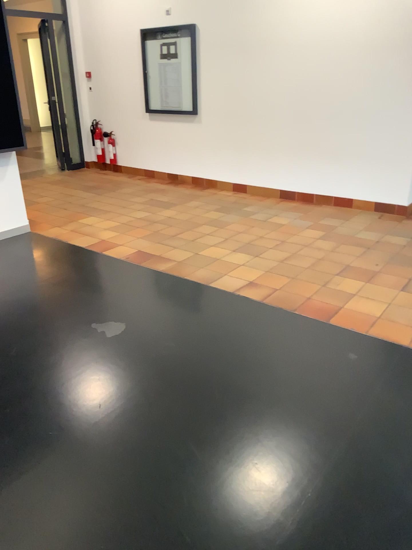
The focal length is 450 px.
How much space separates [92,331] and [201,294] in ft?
2.86

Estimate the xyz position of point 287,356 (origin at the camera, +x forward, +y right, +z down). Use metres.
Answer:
(2.63, 0.48, 0.51)

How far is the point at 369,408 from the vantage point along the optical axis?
7.20 ft

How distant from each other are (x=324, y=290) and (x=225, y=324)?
35.7 inches

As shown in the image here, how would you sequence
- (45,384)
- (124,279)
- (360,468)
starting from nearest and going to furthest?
(360,468) < (45,384) < (124,279)

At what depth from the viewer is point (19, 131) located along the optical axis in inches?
168

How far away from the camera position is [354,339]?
9.13 ft

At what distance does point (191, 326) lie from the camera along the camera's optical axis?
9.73 ft

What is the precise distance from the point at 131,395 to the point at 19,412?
21.2 inches

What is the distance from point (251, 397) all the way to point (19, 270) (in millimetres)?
2458

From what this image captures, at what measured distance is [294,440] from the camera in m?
2.01

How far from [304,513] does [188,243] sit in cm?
303

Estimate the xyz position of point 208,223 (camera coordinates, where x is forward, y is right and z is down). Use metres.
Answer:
(4.98, 0.03, -0.50)

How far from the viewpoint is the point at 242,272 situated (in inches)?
147

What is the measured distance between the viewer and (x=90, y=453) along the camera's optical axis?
1.96m

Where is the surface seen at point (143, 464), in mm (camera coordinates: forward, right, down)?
(1903, -257, 816)

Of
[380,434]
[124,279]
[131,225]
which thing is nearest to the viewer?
[380,434]

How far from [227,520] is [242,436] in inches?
16.6

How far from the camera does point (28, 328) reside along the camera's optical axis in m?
2.95

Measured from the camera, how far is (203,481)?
5.97ft

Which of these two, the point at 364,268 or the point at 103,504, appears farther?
the point at 364,268

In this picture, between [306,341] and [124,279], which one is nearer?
[306,341]
